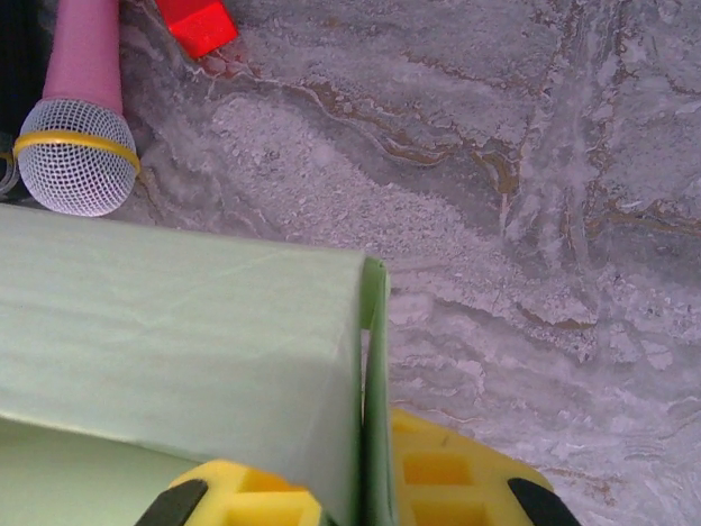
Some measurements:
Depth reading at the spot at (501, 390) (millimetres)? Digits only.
219
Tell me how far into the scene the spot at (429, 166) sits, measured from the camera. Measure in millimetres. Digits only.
230
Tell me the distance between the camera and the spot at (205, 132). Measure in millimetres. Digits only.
241
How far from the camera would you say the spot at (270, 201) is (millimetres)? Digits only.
235
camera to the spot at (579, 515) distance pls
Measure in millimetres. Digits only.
212
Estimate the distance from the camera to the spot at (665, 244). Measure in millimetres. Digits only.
218
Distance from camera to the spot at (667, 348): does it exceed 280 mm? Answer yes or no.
No
